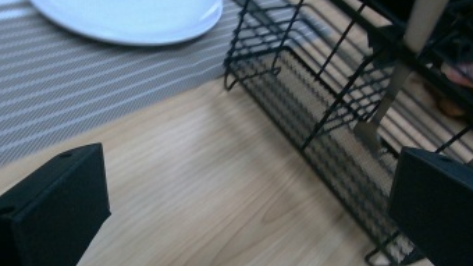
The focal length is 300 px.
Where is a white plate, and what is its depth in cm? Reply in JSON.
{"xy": [124, 11], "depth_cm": 31.7}
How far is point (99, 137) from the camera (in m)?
0.22
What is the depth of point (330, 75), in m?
0.35
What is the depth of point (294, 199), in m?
0.23
